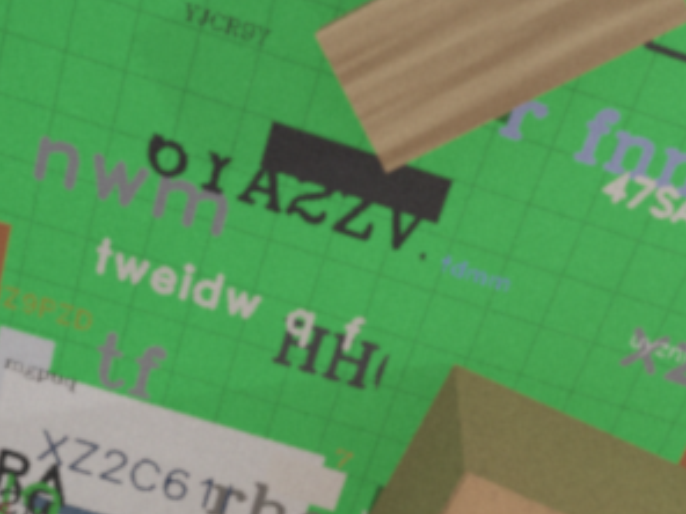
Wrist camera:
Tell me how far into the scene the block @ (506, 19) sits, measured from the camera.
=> 20.2 centimeters
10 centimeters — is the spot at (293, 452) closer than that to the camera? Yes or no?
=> no
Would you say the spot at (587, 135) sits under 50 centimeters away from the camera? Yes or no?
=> yes
